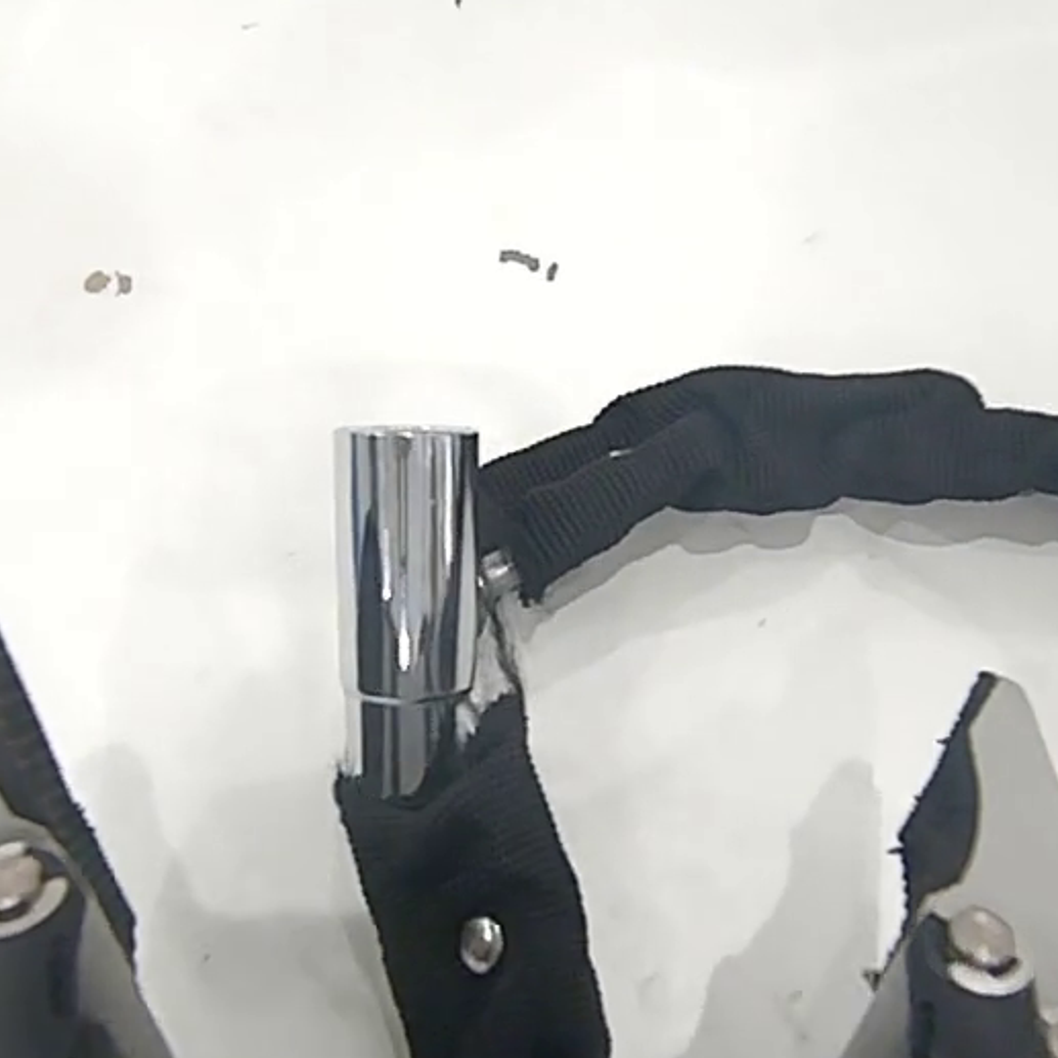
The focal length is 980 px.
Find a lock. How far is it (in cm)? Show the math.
Position in the image: (406, 616)
Edge pixels: (408, 425), (418, 794)
Apparent size = √((418 - 408)² + (794 - 425)²) = 369 px
True size ≈ 4.6 cm
Depth = focal length × true size / apparent size = 980 × 4.6 / 369 = 12.2 cm
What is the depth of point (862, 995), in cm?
13.8
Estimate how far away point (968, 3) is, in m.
0.22
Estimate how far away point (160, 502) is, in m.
0.17
